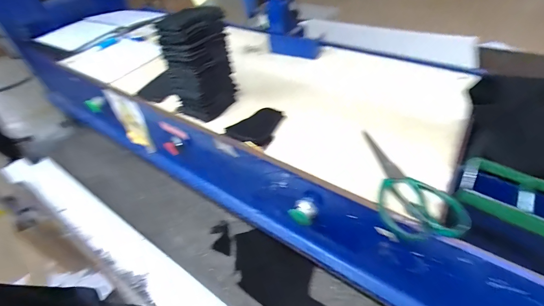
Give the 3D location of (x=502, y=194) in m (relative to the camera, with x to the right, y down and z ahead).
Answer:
(0.301, 0.054, 0.348)

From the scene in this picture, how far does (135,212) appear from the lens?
763mm

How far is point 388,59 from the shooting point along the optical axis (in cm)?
64.5

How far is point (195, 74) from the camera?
17.72 inches

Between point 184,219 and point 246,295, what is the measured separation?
10.34 inches

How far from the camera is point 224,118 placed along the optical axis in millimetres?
532

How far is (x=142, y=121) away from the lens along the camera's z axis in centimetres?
64.8

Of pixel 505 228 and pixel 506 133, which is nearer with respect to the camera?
pixel 506 133

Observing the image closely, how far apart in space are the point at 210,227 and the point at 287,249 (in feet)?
0.689

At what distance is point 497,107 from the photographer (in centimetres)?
40.1

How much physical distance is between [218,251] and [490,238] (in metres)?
0.558

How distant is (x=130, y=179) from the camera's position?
2.715ft

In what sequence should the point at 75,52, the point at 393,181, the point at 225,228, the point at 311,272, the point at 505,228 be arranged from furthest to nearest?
the point at 75,52, the point at 225,228, the point at 311,272, the point at 505,228, the point at 393,181

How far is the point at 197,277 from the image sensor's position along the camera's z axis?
0.628 metres

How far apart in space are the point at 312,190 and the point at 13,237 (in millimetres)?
1652

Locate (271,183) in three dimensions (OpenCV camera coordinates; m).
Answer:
(-0.002, 0.054, 0.472)

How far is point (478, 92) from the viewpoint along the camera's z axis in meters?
0.415

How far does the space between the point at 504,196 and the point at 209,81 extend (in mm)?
470

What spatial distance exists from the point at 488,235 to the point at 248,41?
26.77 inches

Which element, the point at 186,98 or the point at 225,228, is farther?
the point at 225,228

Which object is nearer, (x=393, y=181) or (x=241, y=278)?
(x=393, y=181)

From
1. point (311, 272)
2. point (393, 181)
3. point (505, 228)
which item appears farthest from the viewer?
point (311, 272)

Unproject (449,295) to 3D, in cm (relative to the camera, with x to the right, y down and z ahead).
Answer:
(27.8, 22.4, 41.8)
